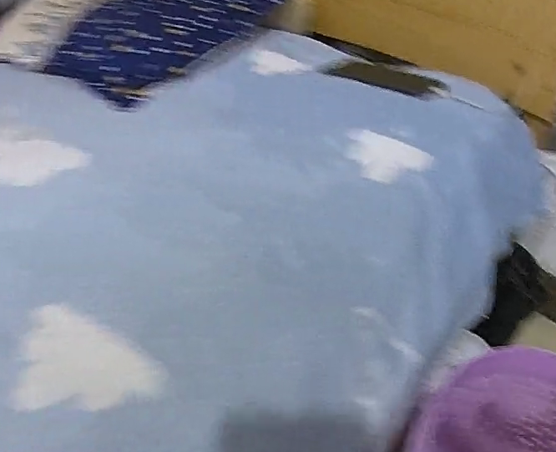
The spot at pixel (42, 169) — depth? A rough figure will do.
About 19 inches.
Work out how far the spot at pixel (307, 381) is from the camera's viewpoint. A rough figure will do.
About 13 inches.
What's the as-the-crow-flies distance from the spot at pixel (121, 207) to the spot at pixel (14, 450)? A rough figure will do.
About 9 inches.
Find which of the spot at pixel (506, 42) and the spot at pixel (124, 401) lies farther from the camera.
The spot at pixel (506, 42).
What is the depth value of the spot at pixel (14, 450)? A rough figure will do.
About 9 inches.
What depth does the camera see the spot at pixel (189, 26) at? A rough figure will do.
About 28 inches.
